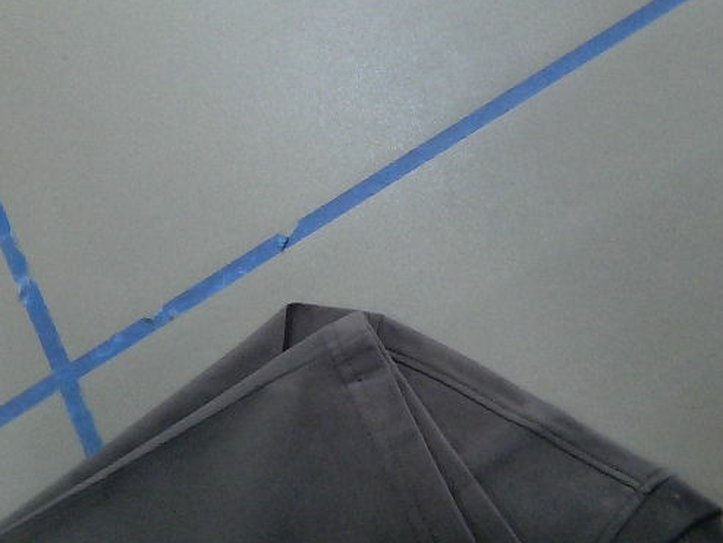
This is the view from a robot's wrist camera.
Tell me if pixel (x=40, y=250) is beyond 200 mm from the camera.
Yes.
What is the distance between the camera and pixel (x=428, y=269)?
320 mm.
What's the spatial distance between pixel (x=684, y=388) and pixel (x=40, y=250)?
323 mm.
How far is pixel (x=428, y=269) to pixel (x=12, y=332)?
215 mm.
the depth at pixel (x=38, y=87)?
411 mm.
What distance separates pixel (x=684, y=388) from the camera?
280 mm.
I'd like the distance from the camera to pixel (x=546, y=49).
356 mm.
